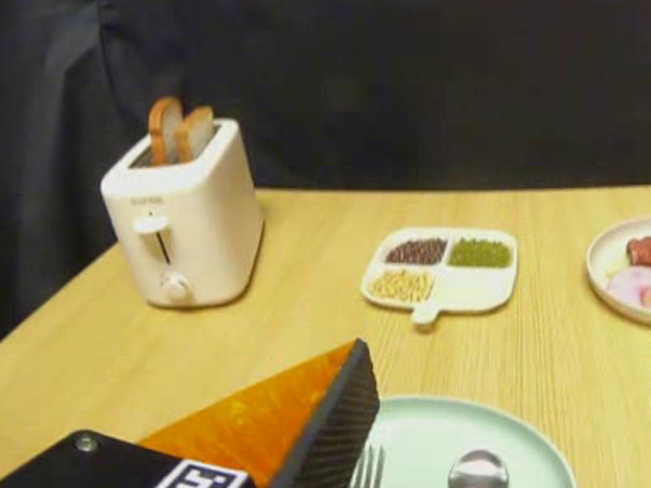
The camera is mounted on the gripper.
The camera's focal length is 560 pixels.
* **pixel (x=422, y=4) vs the white toaster seen at (x=182, y=222) nearer camera:** white toaster seen at (x=182, y=222)
* **pixel (x=429, y=456) vs pixel (x=487, y=316) nearer camera:** pixel (x=429, y=456)
* **pixel (x=636, y=288) vs pixel (x=573, y=268) nearer camera:** pixel (x=636, y=288)
* **pixel (x=177, y=473) vs pixel (x=619, y=443) nearer camera:** pixel (x=177, y=473)
